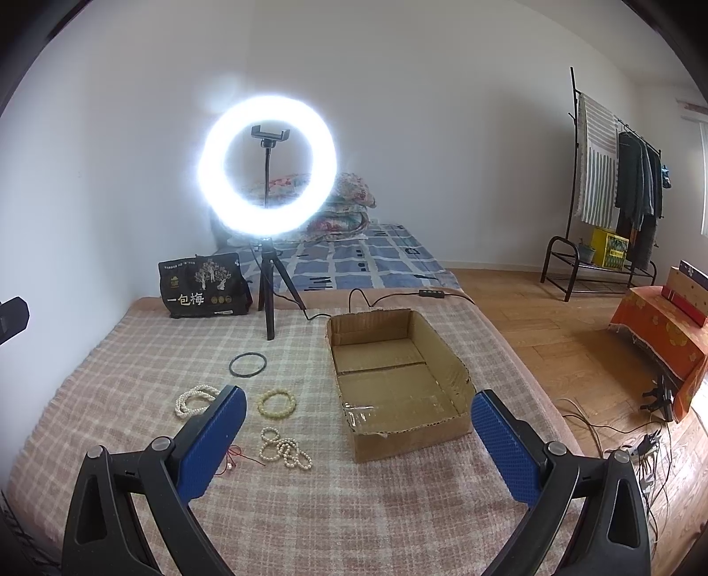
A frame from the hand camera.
The z-distance from the camera to the surface at (512, 314) is 1.281m.
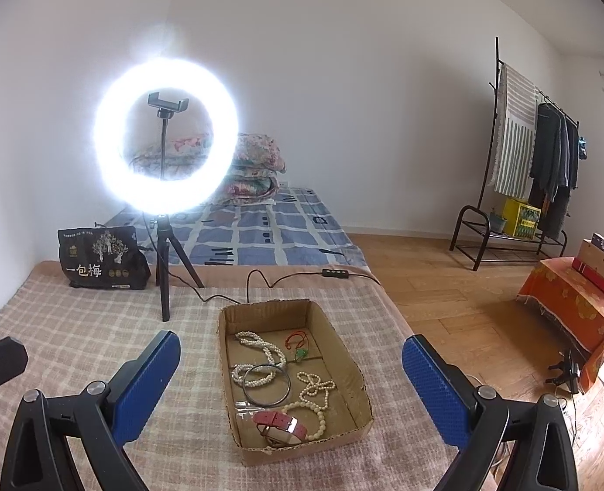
The z-distance from the camera to the surface at (468, 99) is 1.562m.
